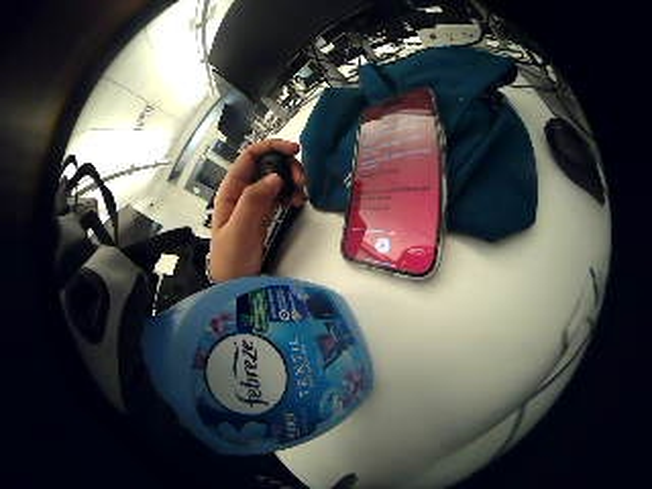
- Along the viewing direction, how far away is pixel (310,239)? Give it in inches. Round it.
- 6 in
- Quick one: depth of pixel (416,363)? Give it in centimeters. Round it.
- 6 cm
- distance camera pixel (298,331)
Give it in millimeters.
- 61 mm
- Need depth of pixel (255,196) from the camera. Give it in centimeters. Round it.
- 11 cm
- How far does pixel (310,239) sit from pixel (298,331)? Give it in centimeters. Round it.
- 10 cm
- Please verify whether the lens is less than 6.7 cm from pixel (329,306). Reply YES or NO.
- NO
